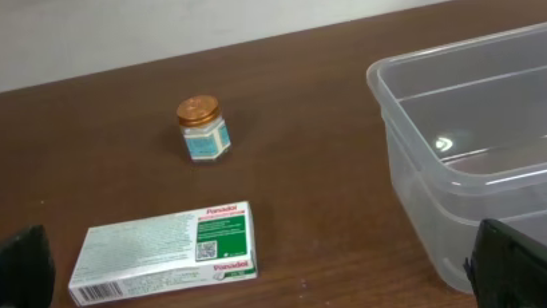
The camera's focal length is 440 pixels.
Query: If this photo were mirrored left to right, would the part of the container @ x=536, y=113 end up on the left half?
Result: Yes
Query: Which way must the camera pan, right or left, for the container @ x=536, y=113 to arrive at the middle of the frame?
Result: Right
